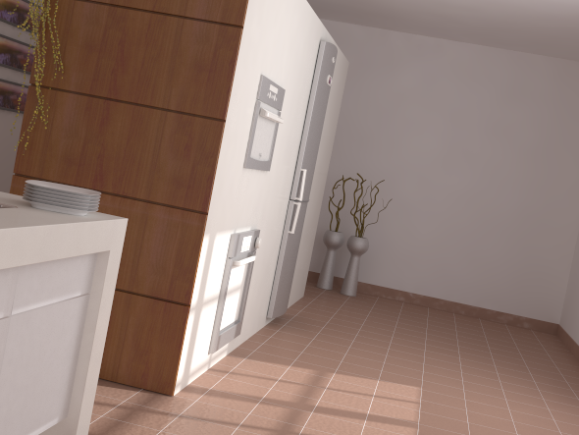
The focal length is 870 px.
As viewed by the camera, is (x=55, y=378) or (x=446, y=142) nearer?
(x=55, y=378)

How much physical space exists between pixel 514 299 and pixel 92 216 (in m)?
6.07

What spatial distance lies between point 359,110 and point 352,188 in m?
0.74

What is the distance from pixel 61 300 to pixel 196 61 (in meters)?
1.47

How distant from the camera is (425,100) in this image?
322 inches

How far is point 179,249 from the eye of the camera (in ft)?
12.2

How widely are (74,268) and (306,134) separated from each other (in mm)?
3212

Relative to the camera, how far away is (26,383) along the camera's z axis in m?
2.42

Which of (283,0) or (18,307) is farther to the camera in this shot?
(283,0)

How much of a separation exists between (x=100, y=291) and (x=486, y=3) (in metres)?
4.48

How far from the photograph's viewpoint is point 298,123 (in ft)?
17.9

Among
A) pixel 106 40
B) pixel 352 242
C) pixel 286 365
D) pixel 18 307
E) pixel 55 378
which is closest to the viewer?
pixel 18 307

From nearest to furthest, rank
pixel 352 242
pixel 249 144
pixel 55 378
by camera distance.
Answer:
pixel 55 378 < pixel 249 144 < pixel 352 242

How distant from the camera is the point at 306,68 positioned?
5335 mm

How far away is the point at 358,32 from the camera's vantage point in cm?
826

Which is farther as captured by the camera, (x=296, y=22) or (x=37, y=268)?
(x=296, y=22)

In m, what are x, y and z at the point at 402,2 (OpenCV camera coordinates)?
(0.90, -1.70, 6.85)

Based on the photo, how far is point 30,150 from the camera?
3820 millimetres

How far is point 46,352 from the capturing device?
8.26 ft

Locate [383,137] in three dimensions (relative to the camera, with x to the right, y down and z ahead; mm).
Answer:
(890, -755, 8246)

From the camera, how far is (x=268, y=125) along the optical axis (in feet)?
14.8

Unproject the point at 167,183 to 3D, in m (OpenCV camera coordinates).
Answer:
(-0.52, -0.15, 3.72)

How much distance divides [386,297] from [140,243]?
4.83 m
